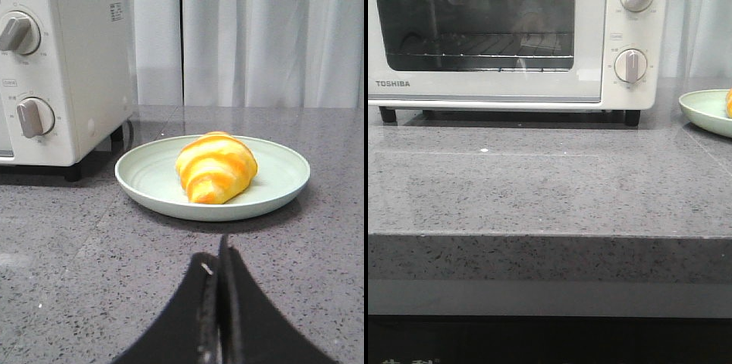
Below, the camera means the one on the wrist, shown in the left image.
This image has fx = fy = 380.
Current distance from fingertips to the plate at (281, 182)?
about 291 millimetres

